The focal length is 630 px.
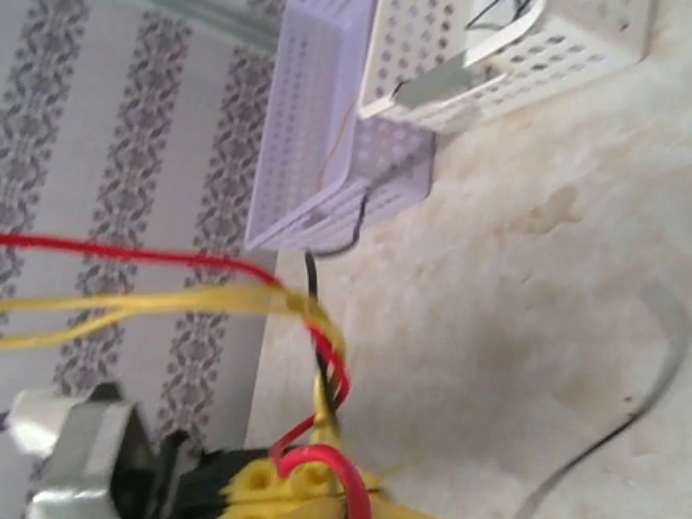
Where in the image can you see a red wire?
(357, 508)

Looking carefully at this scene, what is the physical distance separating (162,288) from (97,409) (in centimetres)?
64.0

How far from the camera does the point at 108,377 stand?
790 mm

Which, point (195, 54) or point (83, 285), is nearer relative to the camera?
point (83, 285)

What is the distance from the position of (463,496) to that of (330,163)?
0.452m

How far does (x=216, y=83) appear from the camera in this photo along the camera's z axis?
3.042 ft

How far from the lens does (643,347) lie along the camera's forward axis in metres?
0.303

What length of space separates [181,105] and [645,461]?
2.565ft

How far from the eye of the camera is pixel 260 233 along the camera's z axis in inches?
27.84

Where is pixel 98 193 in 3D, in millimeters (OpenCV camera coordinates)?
(-324, -85, 825)

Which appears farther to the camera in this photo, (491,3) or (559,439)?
(491,3)

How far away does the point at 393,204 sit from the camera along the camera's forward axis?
549mm

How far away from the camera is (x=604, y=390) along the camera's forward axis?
31.7 centimetres

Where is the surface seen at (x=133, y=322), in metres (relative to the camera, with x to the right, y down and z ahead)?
(-0.278, 0.083, 0.816)

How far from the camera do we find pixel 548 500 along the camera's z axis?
0.330m

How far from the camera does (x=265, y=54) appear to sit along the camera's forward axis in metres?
0.969

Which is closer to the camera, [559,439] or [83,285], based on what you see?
[559,439]

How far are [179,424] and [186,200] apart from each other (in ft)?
1.009
